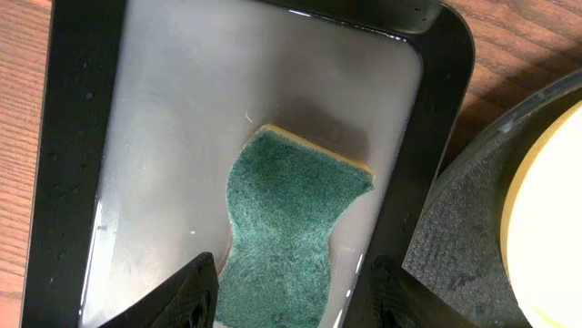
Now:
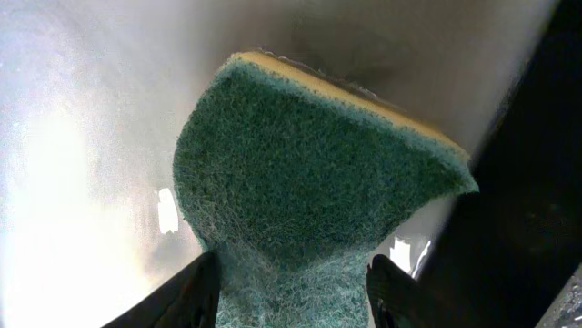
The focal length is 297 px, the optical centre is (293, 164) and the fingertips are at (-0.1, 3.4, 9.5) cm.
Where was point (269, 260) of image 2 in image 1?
[275, 230]
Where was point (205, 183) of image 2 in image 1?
[243, 188]
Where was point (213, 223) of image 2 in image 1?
[245, 212]
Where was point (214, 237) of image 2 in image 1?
[244, 221]
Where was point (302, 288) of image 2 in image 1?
[293, 249]
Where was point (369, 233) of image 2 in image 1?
[327, 216]
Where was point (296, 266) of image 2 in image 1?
[289, 233]
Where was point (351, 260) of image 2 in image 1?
[319, 233]
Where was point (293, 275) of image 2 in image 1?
[288, 238]
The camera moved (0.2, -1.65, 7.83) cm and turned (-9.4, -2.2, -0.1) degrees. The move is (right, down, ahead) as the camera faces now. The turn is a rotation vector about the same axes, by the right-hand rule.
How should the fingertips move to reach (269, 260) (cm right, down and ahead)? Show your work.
Same point in image 1: (275, 230)
Lens distortion: small
With the camera's turn undone = (275, 230) rotated by (9.4, 2.2, 0.1) degrees = (287, 180)
Disparity in y = 180 - 260 = -80 px
Pixels from centre = 180 - 164 = 16 px
Depth = (focal length * move down - pixels from centre * move ahead) / disparity = (297 * (-1.65) - 16 * 7.83) / (-80) = (-490.05 - 125.28) / (-80) = -615.33 / (-80) = 7.7 cm
Right of the camera = (x - centre x) * depth / focal length = (269 - 293) * 7.7 / 297 = -0.6 cm
Down from the camera = (y - centre y) * depth / focal length = (260 - 164) * 7.7 / 297 = 2.5 cm
From the fingertips = (right, down, depth) - fingertips = (-0.6, 2.5, 7.7) - (-0.1, 3.4, 9.5) = (-0.5, -0.9, -1.8) cm
Between the fingers? maybe
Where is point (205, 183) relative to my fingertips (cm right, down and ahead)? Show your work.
Same point in image 1: (243, 188)
Lens distortion: small
With the camera's turn undone = (243, 188) rotated by (9.4, 2.2, 0.1) degrees = (255, 139)
Disparity in x = 255 - 205 = 50 px
Pixels from centre = 255 - 293 = -38 px
Depth = (focal length * move right - pixels from centre * move ahead) / disparity = (297 * 0.2 - (-38) * 7.83) / 50 = (59.4 - (-297.54)) / 50 = 356.94 / 50 = 7.1 cm
Right of the camera = (x - centre x) * depth / focal length = (205 - 293) * 7.1 / 297 = -2.1 cm
Down from the camera = (y - centre y) * depth / focal length = (183 - 164) * 7.1 / 297 = 0.5 cm
From the fingertips = (right, down, depth) - fingertips = (-2.1, 0.5, 7.1) - (-0.1, 3.4, 9.5) = (-2.0, -2.9, -2.4) cm
Between the fingers? no
